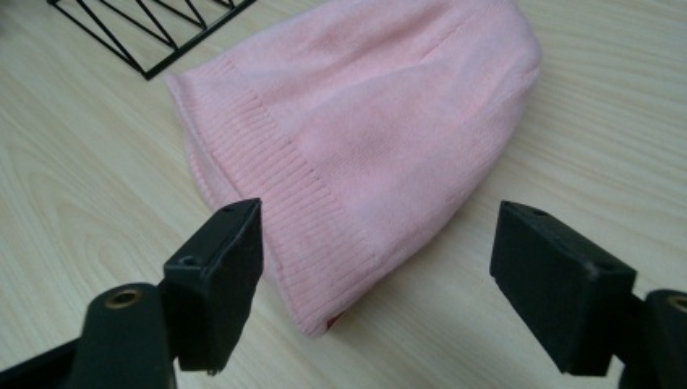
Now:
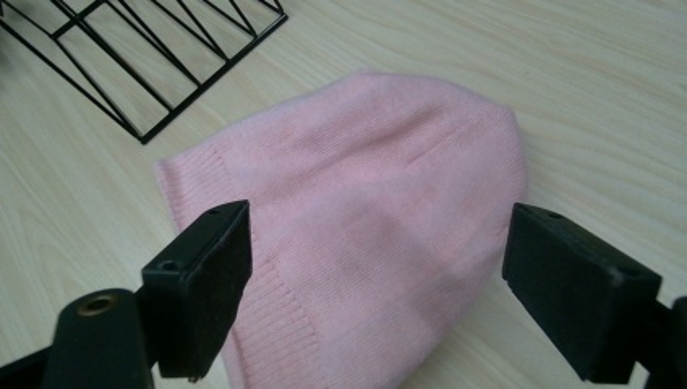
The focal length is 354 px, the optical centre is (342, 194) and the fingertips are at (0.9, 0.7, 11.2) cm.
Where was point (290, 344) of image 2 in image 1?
[317, 217]
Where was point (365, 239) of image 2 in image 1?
[388, 111]
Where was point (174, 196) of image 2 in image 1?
[187, 99]
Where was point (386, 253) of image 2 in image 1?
[409, 124]
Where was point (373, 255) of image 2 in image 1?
[397, 126]
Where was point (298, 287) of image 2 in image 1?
[322, 165]
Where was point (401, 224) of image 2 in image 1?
[422, 98]
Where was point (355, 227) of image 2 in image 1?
[378, 102]
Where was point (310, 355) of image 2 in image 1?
[339, 224]
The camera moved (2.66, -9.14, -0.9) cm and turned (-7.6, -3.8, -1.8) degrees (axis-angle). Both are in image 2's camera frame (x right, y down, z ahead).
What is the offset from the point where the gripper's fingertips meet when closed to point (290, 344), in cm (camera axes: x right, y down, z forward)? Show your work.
Same point in image 1: (317, 217)
Lens distortion: small
With the camera's turn undone = (317, 217) rotated by (7.6, 3.8, 1.8) degrees = (341, 170)
Parallax in y = 170 - 344 = -174 px
Pixels from centre = 170 - 194 = -24 px
Depth = (focal length * move down - pixels from centre * move ahead) / parallax = (354 * (-9.14) - (-24) * (-0.9)) / (-174) = (-3235.56 - 21.6) / (-174) = -3257.16 / (-174) = 18.7 cm
Right of the camera = (x - centre x) * depth / focal length = (290 - 342) * 18.7 / 354 = -2.7 cm
Down from the camera = (y - centre y) * depth / focal length = (344 - 194) * 18.7 / 354 = 7.9 cm
Offset = (right, down, depth) - fingertips = (-2.7, 7.9, 18.7) - (0.9, 0.7, 11.2) = (-3.6, 7.2, 7.5) cm
Between the fingers? no
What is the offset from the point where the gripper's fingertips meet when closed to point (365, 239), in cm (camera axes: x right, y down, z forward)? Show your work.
Same point in image 1: (388, 111)
Lens distortion: small
With the camera's turn undone = (388, 111) rotated by (7.6, 3.8, 1.8) degrees = (418, 60)
Parallax in y = 60 - 239 = -179 px
Pixels from centre = 60 - 194 = -134 px
Depth = (focal length * move down - pixels from centre * move ahead) / parallax = (354 * (-9.14) - (-134) * (-0.9)) / (-179) = (-3235.56 - 120.6) / (-179) = -3356.16 / (-179) = 18.7 cm
Right of the camera = (x - centre x) * depth / focal length = (365 - 342) * 18.7 / 354 = 1.2 cm
Down from the camera = (y - centre y) * depth / focal length = (239 - 194) * 18.7 / 354 = 2.4 cm
Offset = (right, down, depth) - fingertips = (1.2, 2.4, 18.7) - (0.9, 0.7, 11.2) = (0.3, 1.7, 7.5) cm
Between the fingers? no
